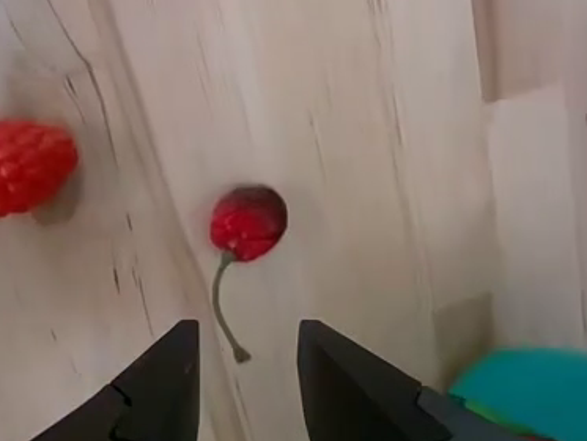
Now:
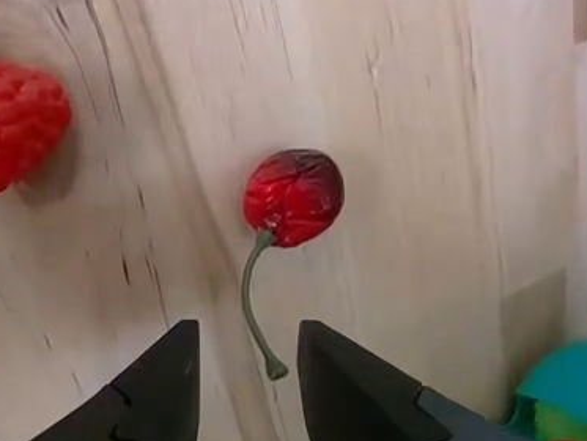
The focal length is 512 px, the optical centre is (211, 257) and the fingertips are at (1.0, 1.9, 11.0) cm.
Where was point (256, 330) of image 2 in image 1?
[222, 328]
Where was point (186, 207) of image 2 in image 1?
[164, 229]
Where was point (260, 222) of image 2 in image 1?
[223, 244]
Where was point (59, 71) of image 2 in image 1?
[69, 127]
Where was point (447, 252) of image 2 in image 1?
[382, 269]
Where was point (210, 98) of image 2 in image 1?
[183, 146]
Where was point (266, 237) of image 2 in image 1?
[229, 255]
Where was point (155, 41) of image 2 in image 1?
[142, 105]
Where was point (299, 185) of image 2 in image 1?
[251, 213]
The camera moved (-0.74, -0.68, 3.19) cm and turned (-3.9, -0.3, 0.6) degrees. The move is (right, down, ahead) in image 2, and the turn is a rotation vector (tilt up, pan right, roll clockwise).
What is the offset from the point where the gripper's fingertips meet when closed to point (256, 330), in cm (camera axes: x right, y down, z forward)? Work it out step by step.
Match in image 1: (222, 328)
Lens distortion: small
Corrected for the turn = (222, 328) rotated by (3.9, 0.3, -0.6) degrees = (225, 293)
Shift in y = 293 − 330 = -37 px
Pixels from centre = 293 − 257 = 36 px
Depth = (focal length × move down − pixels from centre × move ahead) / shift = (512 × (-0.68) − 36 × 3.19) / (-37) = (-348.16 − 114.84) / (-37) = -463 / (-37) = 12.5 cm
Right of the camera = (x − centre x) × depth / focal length = (256 − 211) × 12.5 / 512 = 1.1 cm
Down from the camera = (y − centre y) × depth / focal length = (330 − 257) × 12.5 / 512 = 1.8 cm
Offset = (right, down, depth) − fingertips = (1.1, 1.8, 12.5) − (1.0, 1.9, 11.0) = (0.1, -0.1, 1.5) cm
Would the fingertips close on that exact spot? maybe
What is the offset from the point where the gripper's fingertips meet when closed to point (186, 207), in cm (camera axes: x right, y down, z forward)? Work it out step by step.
Match in image 1: (164, 229)
Lens distortion: small
Corrected for the turn = (164, 229) rotated by (3.9, 0.3, -0.6) degrees = (166, 194)
Shift in x = 166 − 186 = -20 px
Pixels from centre = 166 − 211 = -45 px
Depth = (focal length × move right − pixels from centre × move ahead) / shift = (512 × (-0.74) − (-45) × 3.19) / (-20) = (-378.88 − (-143.55)) / (-20) = -235.33 / (-20) = 11.8 cm
Right of the camera = (x − centre x) × depth / focal length = (186 − 211) × 11.8 / 512 = -0.6 cm
Down from the camera = (y − centre y) × depth / focal length = (207 − 257) × 11.8 / 512 = -1.2 cm
Offset = (right, down, depth) − fingertips = (-0.6, -1.2, 11.8) − (1.0, 1.9, 11.0) = (-1.6, -3.1, 0.8) cm
Would the fingertips close on that exact spot? no
